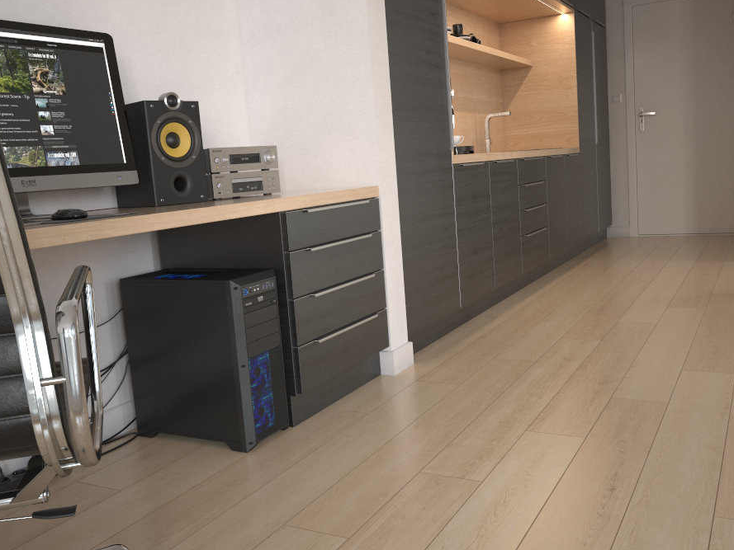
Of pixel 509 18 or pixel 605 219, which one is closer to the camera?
pixel 509 18

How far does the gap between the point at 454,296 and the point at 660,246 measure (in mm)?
3230

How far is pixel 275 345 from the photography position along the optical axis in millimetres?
2290

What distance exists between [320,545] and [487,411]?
0.93 m

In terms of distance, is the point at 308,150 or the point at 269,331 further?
the point at 308,150

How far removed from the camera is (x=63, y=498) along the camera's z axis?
6.53 feet

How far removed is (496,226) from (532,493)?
2.35 metres

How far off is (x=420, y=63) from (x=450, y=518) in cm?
205

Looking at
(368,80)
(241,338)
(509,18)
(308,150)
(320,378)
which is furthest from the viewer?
(509,18)

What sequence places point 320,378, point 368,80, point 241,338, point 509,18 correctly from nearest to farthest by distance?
point 241,338 < point 320,378 < point 368,80 < point 509,18

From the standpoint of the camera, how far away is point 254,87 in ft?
9.87

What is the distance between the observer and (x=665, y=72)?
6405 millimetres

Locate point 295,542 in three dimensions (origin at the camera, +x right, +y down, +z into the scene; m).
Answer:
(-0.16, 0.60, 1.66)

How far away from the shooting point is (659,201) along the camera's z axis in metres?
6.61

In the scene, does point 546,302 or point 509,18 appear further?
point 509,18

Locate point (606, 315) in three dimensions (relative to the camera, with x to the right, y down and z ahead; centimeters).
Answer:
(120, 20, 366)

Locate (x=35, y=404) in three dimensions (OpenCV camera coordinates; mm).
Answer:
(-471, 184, 1049)

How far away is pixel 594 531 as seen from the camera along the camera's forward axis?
161cm

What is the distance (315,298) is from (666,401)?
1.19 meters

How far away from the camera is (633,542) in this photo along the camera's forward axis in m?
1.55

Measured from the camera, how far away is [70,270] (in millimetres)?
2295

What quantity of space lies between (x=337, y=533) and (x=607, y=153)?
569 centimetres

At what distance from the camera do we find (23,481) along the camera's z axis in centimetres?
126
